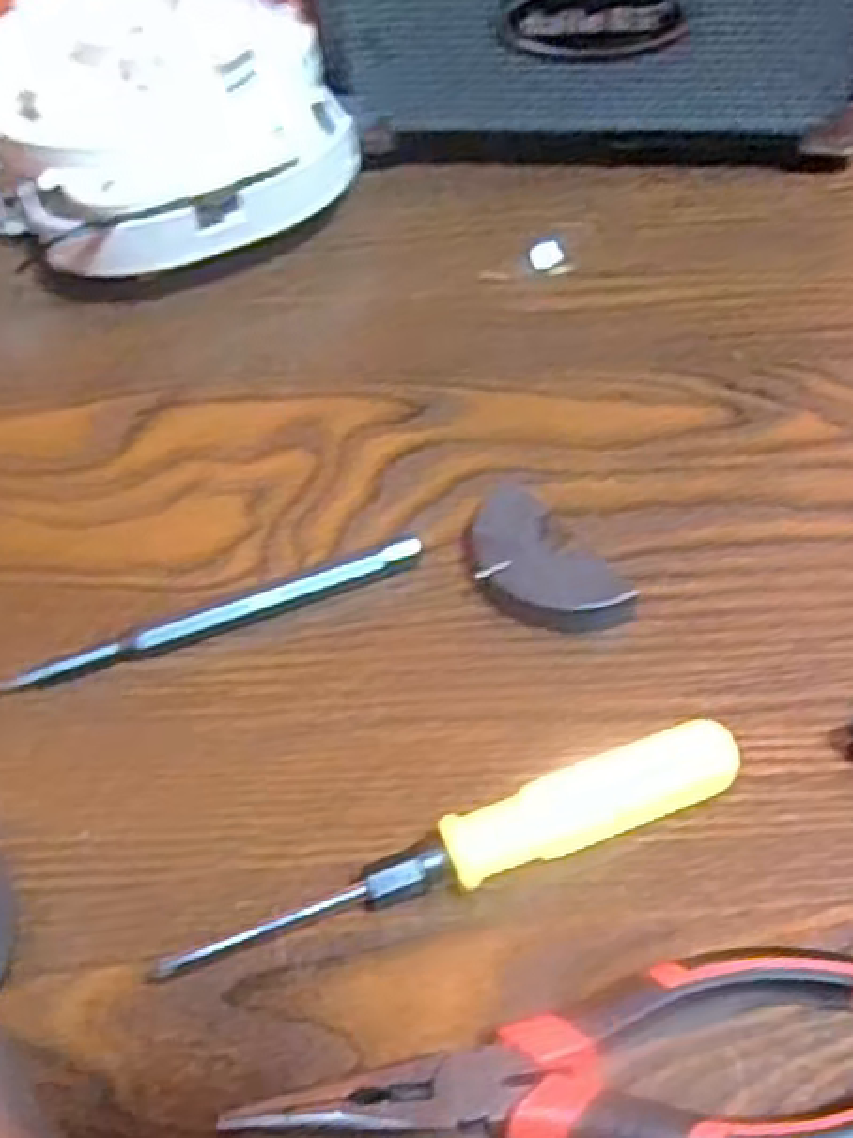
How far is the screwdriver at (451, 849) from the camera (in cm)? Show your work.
Edge pixels: (152, 977), (738, 743)
Physical span across the view ≈ 16.5 cm
Apparent span = √((738 − 152)² + (977 − 743)²) = 631 px
Focal length ≈ 1180 px
Distance from the camera = focal length × physical span ÷ apparent span = 1180 × 16.5 ÷ 631 = 30.9 cm
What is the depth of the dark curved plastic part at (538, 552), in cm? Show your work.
Edge pixels: (484, 494), (622, 619)
Physical span across the view ≈ 5.7 cm
Apparent span = √((622 − 484)² + (619 − 494)²) = 186 px
Distance from the camera = focal length × physical span ÷ apparent span = 1180 × 5.7 ÷ 186 = 36.2 cm
